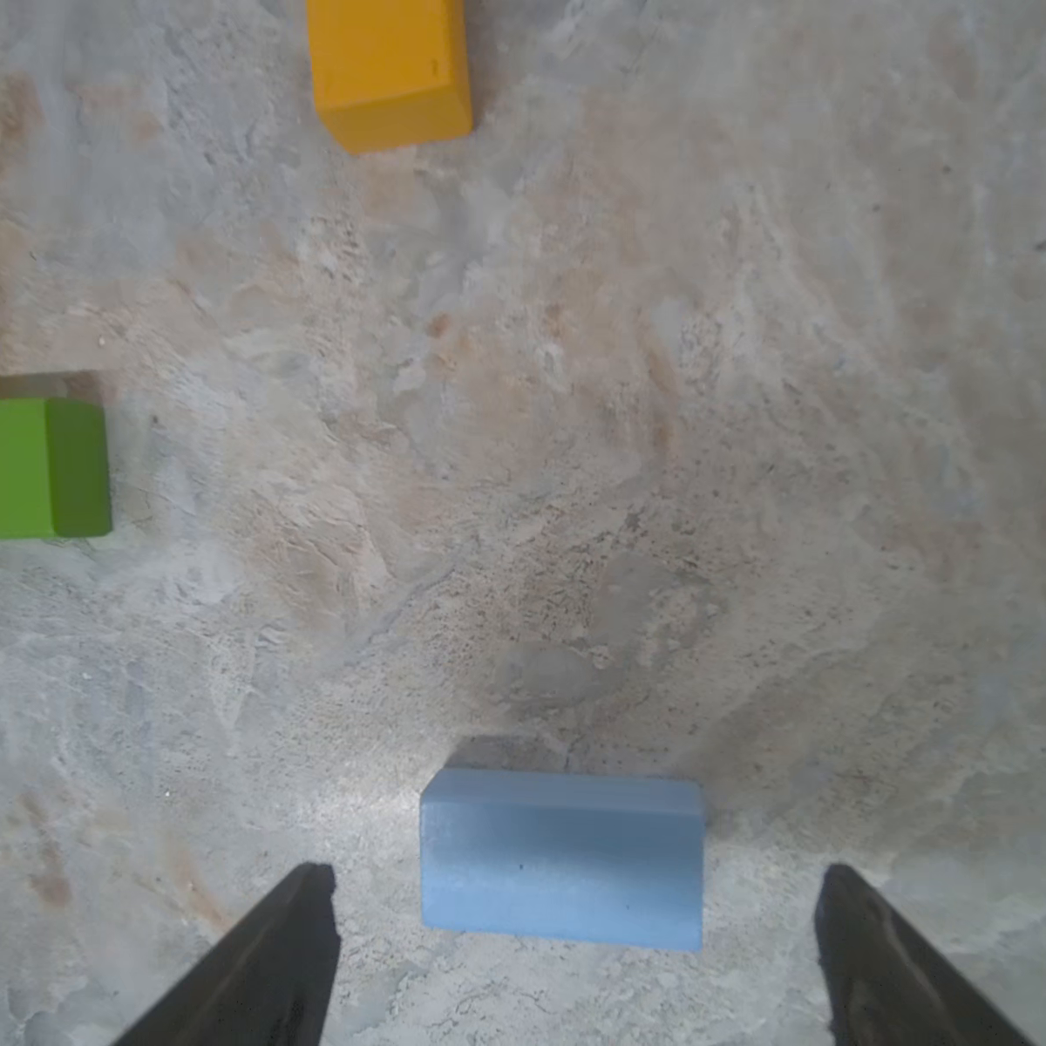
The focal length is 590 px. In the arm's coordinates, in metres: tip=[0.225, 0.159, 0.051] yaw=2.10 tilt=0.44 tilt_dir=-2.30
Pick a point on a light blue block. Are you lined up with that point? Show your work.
Light blue block: pixel (564, 858)
Spot straight below the gripper: (590, 815)
Gap right in the image ≈ -0.005 m
Gap up in the image ≈ -0.008 m
Image right, in the arm's axes = (cos(yaw), sin(yaw)) = (cos(2.10), sin(2.10)) = (-0.505, 0.863)
Image up, in the arm's axes = (-sin(yaw), cos(yaw)) = (-0.863, -0.505)
Move = gap right × image right + gap up × image up = -0.005 × (-0.505, 0.863) + (-0.008) × (-0.863, -0.505) = (0.009, 0.000) m
New position = tip + move = (0.225, 0.159) + (0.009, 0.000) = (0.234, 0.159) m
Length of the move = √(0.009² + 0.000²) = 0.009 m
Lined up (within 0.02 m)? 0.009 < 0.02, so yes
